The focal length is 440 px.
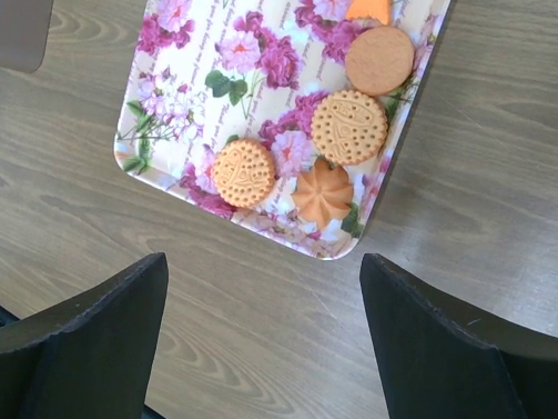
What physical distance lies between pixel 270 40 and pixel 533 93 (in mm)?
168

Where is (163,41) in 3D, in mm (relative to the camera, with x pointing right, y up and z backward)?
(-92, 133, -341)

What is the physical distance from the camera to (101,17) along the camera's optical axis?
0.368m

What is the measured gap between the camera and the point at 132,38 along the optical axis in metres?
0.356

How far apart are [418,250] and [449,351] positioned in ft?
0.680

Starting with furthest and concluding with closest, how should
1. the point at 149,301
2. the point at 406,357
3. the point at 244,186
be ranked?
the point at 244,186, the point at 149,301, the point at 406,357

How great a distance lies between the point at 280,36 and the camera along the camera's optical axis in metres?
0.300

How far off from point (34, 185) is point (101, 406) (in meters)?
0.387

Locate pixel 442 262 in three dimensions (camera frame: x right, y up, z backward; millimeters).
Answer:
(102, -33, -273)

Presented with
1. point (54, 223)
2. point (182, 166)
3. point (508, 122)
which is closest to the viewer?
point (508, 122)

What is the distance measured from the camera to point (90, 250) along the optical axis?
391mm

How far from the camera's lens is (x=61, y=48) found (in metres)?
0.389

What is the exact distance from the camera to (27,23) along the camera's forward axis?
0.376 meters

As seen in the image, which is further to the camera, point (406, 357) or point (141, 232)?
point (141, 232)

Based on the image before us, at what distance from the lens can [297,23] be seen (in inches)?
11.60

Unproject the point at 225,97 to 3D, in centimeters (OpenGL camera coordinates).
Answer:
(-3.9, 8.3, -32.0)

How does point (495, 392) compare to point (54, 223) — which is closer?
point (495, 392)

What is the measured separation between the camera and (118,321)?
0.101m

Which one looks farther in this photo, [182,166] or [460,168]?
[182,166]

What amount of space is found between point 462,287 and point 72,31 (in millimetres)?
381

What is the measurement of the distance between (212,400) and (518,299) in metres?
0.239

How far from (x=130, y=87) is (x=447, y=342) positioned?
32.4 cm

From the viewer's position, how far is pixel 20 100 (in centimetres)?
41.5
